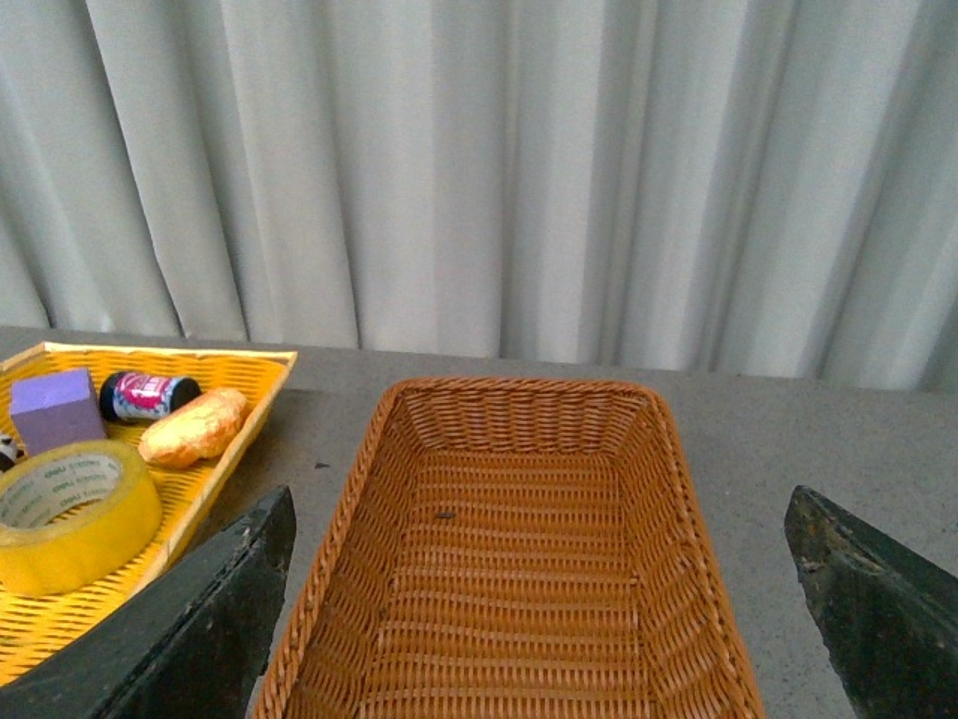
Could you work out how far sideways the hand must move to line up with the yellow basket at (38,628)? (in centimetres) Positive means left.
30.2
What side-to-side motion aligns the claw with the tape at (48,557)? (in centimetres) Count left as positive.
30.1
The brown basket at (514,565) — depth? (in centimetres)
42.5
